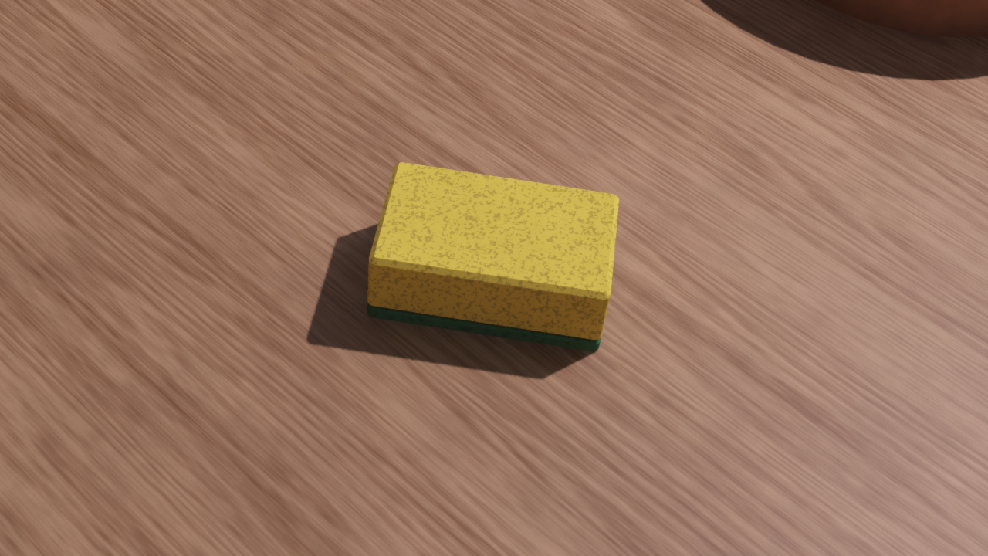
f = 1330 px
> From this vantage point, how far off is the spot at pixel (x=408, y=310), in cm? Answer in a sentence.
It's 54 cm away.
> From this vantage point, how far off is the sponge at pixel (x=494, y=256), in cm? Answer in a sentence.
It's 53 cm away.
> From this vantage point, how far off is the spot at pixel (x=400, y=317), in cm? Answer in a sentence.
It's 54 cm away.
